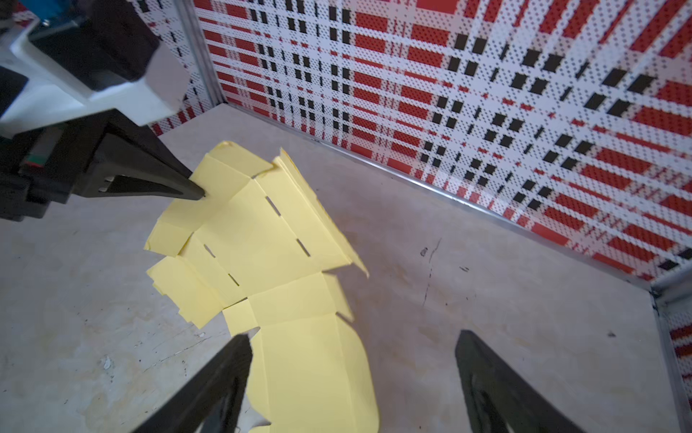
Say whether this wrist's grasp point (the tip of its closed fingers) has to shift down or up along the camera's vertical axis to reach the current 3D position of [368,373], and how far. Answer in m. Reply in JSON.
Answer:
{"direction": "down", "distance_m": 0.087}

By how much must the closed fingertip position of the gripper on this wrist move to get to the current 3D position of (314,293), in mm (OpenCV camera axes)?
(-35, 27, 149)

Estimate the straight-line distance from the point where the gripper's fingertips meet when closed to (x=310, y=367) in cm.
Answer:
18.4

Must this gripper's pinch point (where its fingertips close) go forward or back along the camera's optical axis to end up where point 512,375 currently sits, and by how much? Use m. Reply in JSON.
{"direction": "back", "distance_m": 0.023}

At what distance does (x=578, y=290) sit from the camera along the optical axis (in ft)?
1.411

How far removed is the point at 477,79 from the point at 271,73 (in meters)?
0.515

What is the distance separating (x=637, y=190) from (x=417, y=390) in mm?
476

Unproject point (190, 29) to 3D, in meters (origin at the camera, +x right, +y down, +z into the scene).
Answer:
(-0.442, -0.467, 0.665)

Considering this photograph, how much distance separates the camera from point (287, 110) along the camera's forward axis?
72.4cm

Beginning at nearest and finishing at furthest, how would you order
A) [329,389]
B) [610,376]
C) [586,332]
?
[329,389] → [610,376] → [586,332]

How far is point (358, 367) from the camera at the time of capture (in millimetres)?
219

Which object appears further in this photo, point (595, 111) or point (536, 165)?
point (536, 165)

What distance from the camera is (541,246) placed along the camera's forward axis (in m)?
0.486

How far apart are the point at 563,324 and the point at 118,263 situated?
0.754 m

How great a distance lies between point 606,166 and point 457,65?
0.300 meters

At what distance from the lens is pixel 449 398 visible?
1.064 feet

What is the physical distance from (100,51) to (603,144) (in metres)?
0.598

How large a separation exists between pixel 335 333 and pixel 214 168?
0.573 feet

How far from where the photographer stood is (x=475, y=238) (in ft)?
1.609

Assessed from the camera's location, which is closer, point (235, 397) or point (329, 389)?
point (235, 397)

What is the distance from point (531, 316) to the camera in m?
0.397

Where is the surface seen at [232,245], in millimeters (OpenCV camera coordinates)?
(-135, 37, 276)

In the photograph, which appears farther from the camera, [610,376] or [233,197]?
[610,376]

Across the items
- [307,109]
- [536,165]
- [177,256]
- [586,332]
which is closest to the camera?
[177,256]

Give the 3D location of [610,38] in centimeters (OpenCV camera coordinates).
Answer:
(34.8, -21.7, 32.5)

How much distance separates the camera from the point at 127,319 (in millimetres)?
367

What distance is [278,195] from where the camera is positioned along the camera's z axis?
8.04 inches
